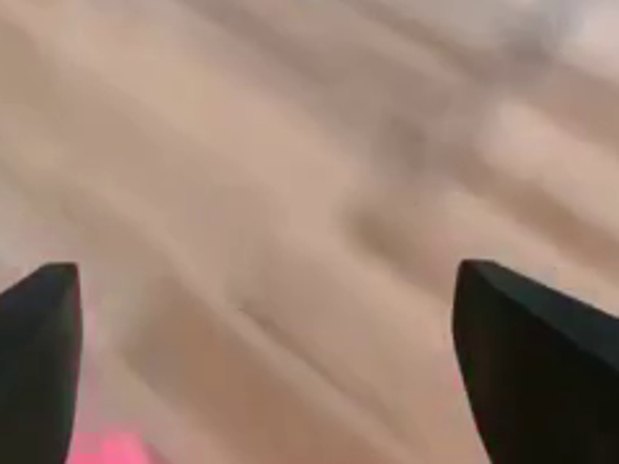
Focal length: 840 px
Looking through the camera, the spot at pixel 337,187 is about 34.7 centimeters away.
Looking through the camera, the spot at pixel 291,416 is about 32.1 centimeters away.
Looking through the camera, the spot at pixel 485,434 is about 10.3 centimeters away.
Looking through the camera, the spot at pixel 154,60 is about 37.6 centimeters away.
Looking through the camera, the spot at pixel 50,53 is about 38.4 centimeters away.
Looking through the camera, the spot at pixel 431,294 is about 33.0 centimeters away.
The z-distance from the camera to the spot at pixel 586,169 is 33.8 centimeters.
